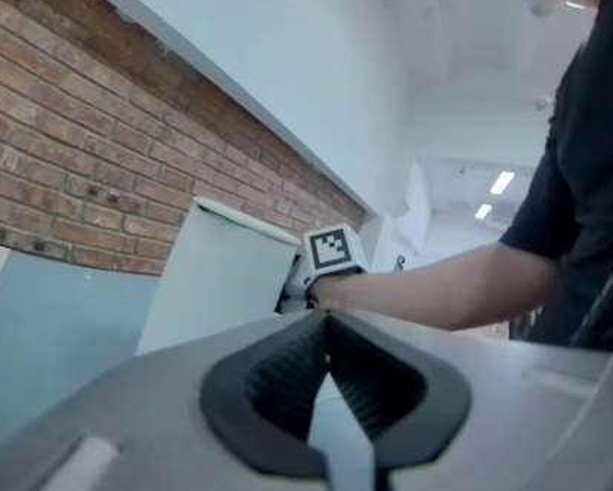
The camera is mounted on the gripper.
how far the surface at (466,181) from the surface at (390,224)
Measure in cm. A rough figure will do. 289 cm.
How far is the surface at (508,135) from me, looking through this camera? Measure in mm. 1418 mm.
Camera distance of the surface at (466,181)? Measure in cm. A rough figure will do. 361 cm.
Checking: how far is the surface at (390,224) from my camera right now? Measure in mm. 2102 mm.
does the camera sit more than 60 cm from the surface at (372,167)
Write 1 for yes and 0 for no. 1
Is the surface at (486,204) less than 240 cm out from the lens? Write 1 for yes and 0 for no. 0
